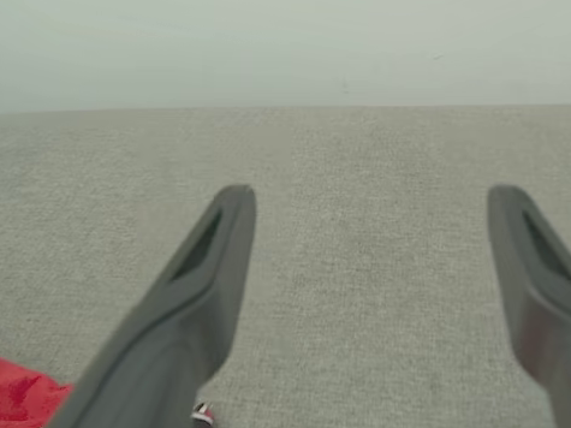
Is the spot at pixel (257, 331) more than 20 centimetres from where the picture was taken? yes
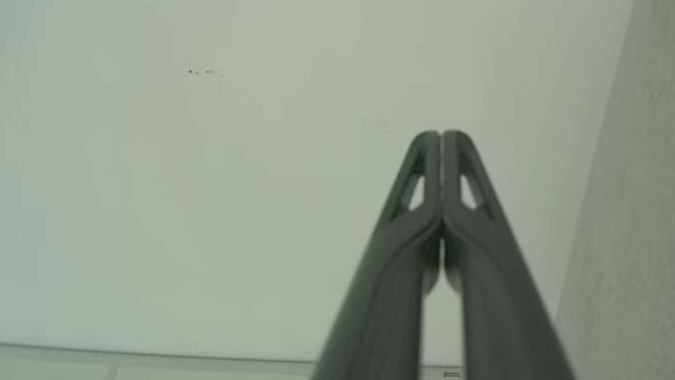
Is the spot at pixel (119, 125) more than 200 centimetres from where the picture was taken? no
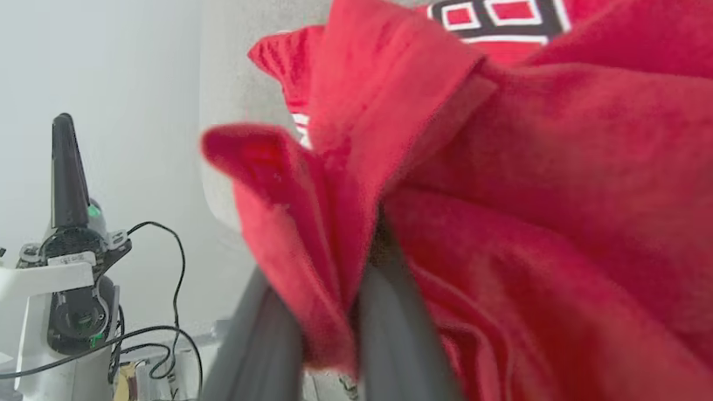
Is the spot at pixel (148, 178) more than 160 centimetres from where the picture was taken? no
